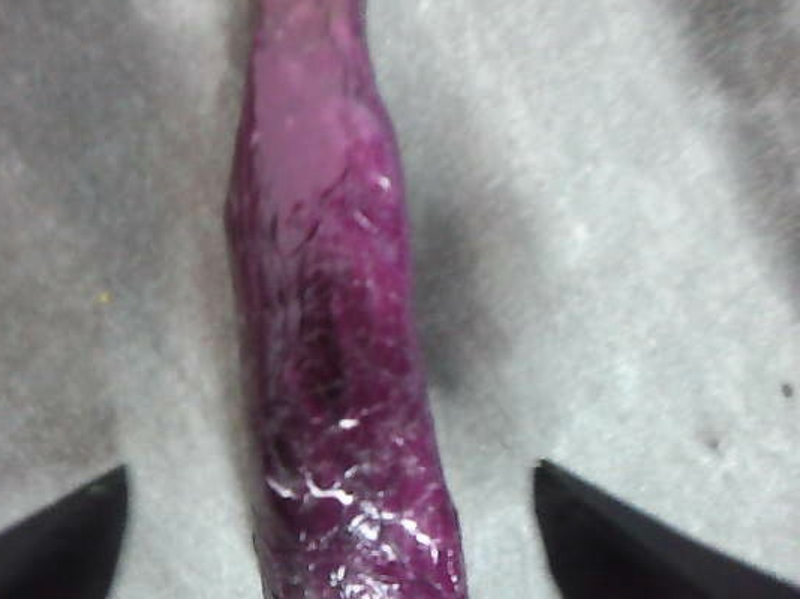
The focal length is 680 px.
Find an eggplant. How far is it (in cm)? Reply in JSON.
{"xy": [355, 518], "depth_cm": 11.9}
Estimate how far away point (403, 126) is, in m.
0.15
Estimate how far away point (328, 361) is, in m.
0.12
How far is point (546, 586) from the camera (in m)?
0.17
